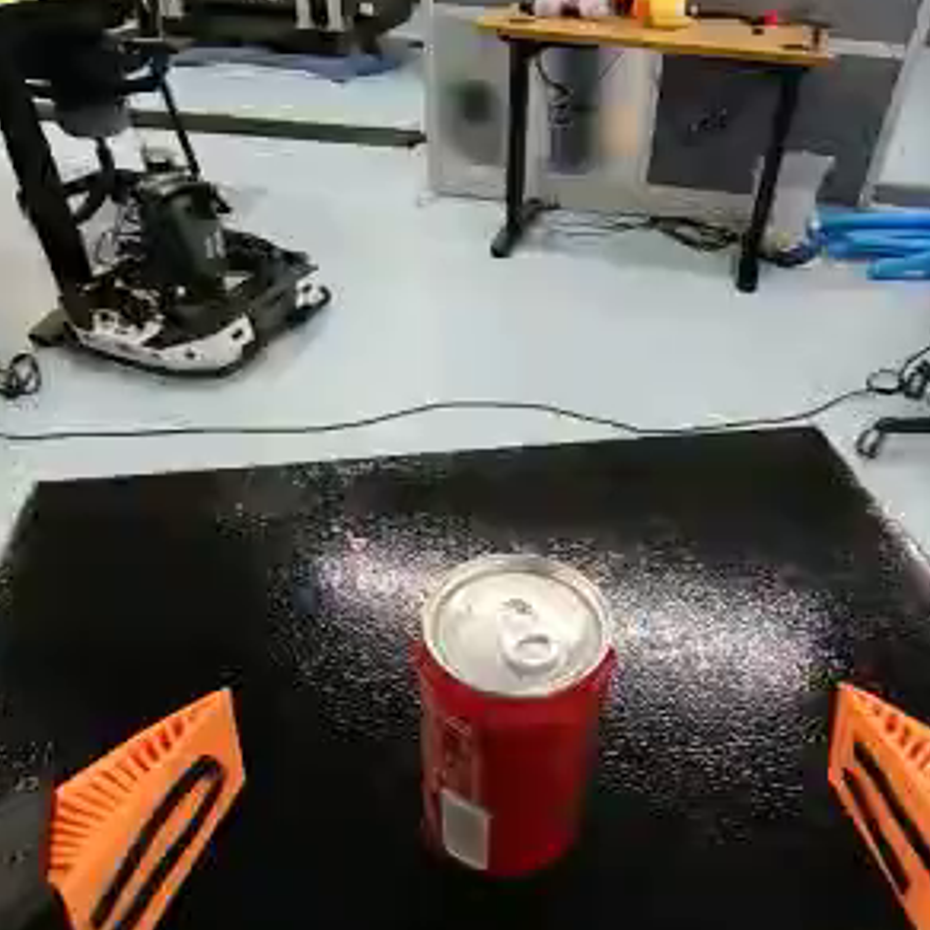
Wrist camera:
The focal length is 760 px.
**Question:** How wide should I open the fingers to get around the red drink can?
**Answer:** about 0.053 m

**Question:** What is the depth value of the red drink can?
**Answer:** about 0.207 m

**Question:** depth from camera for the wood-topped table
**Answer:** about 2.155 m

